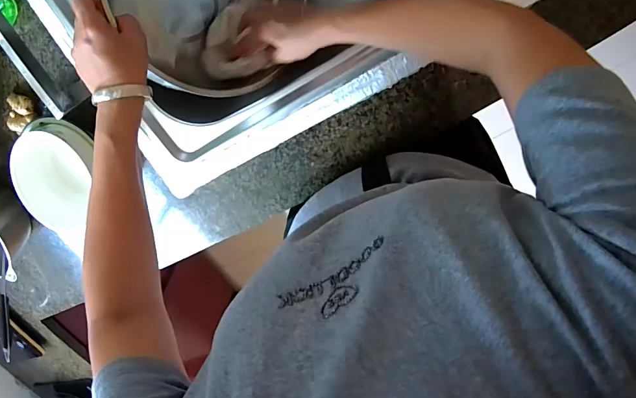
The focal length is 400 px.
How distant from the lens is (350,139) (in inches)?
19.56

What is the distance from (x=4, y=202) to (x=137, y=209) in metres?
0.459

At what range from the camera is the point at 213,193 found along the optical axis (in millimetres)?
550

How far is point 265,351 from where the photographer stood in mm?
242

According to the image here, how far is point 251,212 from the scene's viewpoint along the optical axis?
22.20 inches

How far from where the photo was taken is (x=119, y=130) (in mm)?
318

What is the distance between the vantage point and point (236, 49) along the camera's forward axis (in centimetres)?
50.3

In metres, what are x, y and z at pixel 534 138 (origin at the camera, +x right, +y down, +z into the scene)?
(0.140, -0.036, 0.226)

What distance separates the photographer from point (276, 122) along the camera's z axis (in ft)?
1.599

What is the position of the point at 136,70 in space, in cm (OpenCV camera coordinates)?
(-16.6, -11.8, 32.5)

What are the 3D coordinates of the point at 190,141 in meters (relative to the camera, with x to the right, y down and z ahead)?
(-0.170, -0.077, 0.507)

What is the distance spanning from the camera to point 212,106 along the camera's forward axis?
1.593ft

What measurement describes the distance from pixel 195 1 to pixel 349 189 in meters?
0.347

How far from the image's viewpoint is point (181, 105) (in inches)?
19.07
